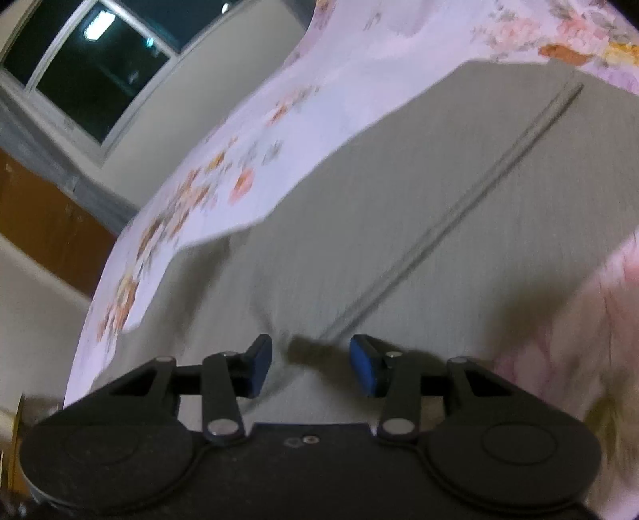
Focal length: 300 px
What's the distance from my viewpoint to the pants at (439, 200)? 0.147 meters.
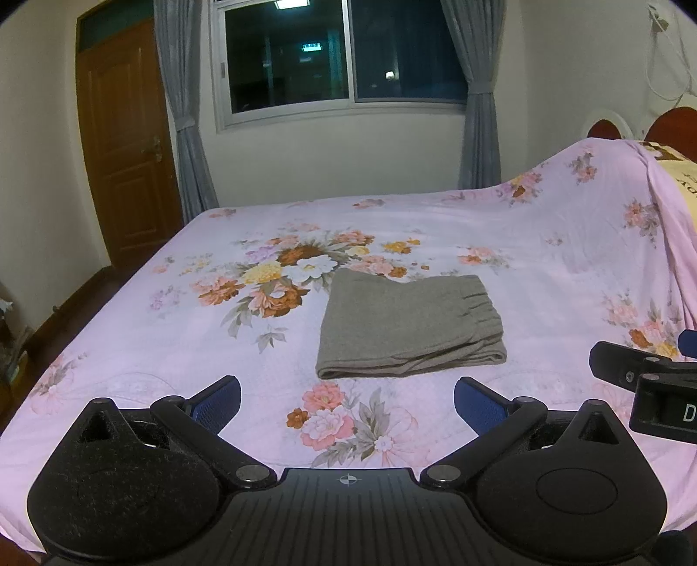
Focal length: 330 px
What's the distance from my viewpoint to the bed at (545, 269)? 0.702 meters.
